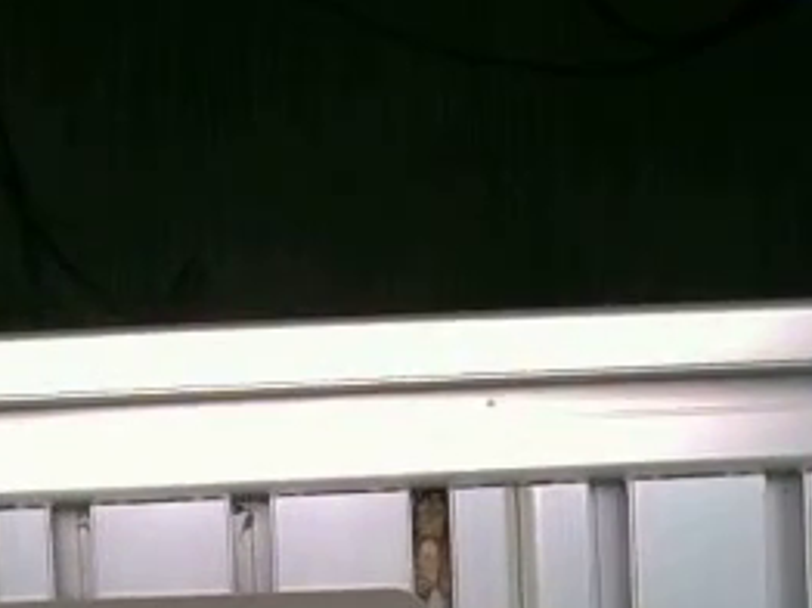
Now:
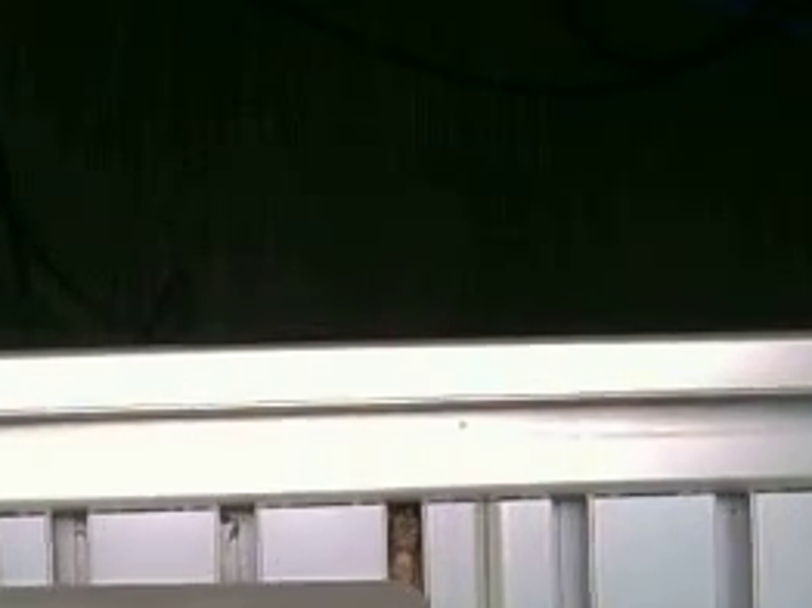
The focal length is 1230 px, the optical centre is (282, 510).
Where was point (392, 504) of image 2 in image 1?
[415, 490]
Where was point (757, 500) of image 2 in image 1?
[811, 480]
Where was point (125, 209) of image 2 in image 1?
[135, 198]
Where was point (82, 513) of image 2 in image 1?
[84, 505]
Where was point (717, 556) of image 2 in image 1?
[768, 540]
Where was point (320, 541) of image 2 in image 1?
[339, 532]
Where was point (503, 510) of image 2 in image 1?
[536, 495]
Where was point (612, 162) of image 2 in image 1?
[632, 141]
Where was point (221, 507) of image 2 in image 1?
[233, 496]
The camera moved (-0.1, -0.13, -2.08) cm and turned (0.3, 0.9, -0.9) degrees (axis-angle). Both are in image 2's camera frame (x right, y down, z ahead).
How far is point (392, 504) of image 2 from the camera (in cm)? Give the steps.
Match in image 1: (415, 490)
Lens distortion: small
Corrected for the turn = (415, 490) rotated by (-0.3, -0.9, 0.9) degrees = (396, 498)
Disparity in y = 498 - 504 = -6 px, too small to triangulate
Depth by eye ≈ 29.8 cm
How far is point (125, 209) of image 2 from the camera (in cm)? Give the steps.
Match in image 1: (135, 198)
Lens distortion: small
Corrected for the turn = (135, 198) rotated by (-0.3, -0.9, 0.9) degrees = (120, 202)
Disparity in y = 202 - 209 = -7 px, too small to triangulate
Depth by eye ≈ 111.3 cm
